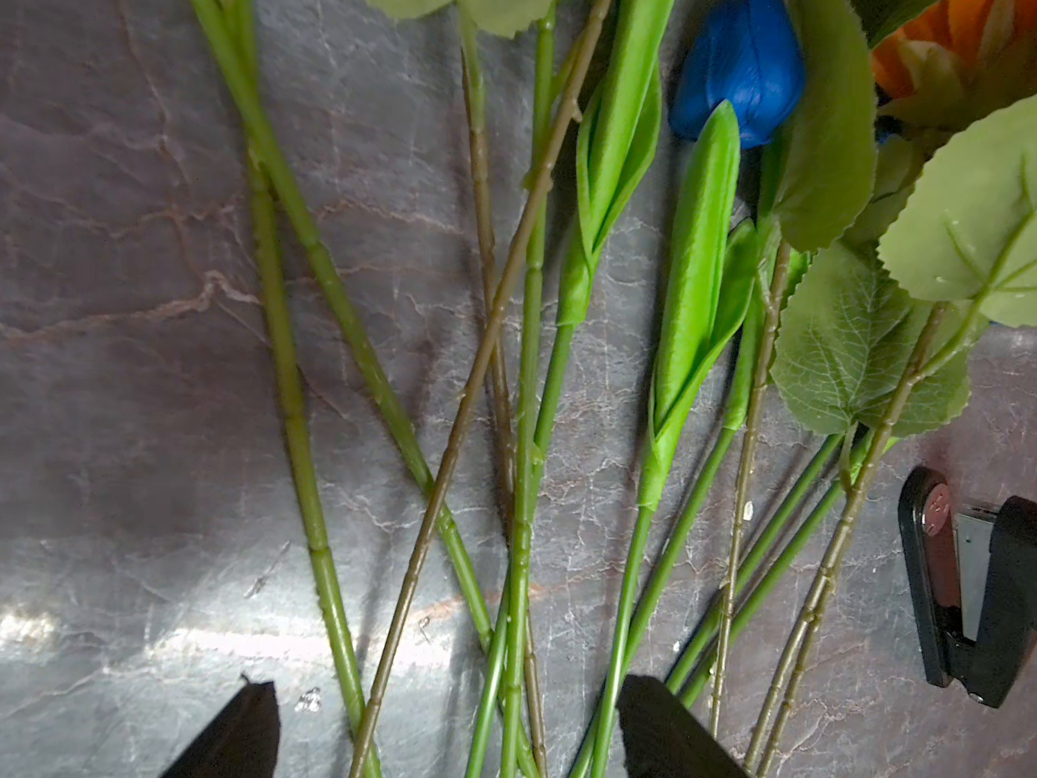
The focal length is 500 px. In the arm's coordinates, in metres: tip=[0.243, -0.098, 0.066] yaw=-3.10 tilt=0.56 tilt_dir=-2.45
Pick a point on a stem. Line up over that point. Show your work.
Stem: at (364, 741)
Going straight down, the gripper lands at: (362, 578)
Gap right in the image ≈ -0.003 m
Gap up in the image ≈ -0.043 m
Image right, in the arm's axes = (cos(yaw), sin(yaw)) = (cos(-3.10), sin(-3.10)) = (-0.999, -0.042)
Image up, in the arm's axes = (-sin(yaw), cos(yaw)) = (0.042, -0.999)
Move = gap right × image right + gap up × image up = -0.003 × (-0.999, -0.042) + (-0.043) × (0.042, -0.999) = (0.001, 0.043) m
Target = tip + move = (0.243, -0.098) + (0.001, 0.043) = (0.244, -0.055) m
Distance to move = √(0.001² + 0.043²) = 0.043 m
Lined up already (within 0.02 m)? 0.043 ≥ 0.02, so no
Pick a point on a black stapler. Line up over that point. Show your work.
Black stapler: at (989, 561)
Going straight down, the gripper lands at: (362, 578)
Gap right in the image ≈ 0.323 m
Gap up in the image ≈ -0.043 m (measured in the arm's xy plane; from this camera angle, the point appears above the landing spot)
Image right, in the arm's axes = (cos(yaw), sin(yaw)) = (cos(-3.10), sin(-3.10)) = (-0.999, -0.042)
Image up, in the arm's axes = (-sin(yaw), cos(yaw)) = (0.042, -0.999)
Move = gap right × image right + gap up × image up = 0.323 × (-0.999, -0.042) + (-0.043) × (0.042, -0.999) = (-0.324, 0.029) m
Target = tip + move = (0.243, -0.098) + (-0.324, 0.029) = (-0.081, -0.069) m
Distance to move = √((-0.324)² + 0.029²) = 0.325 m
Lined up already (within 0.02 m)? 0.325 ≥ 0.02, so no
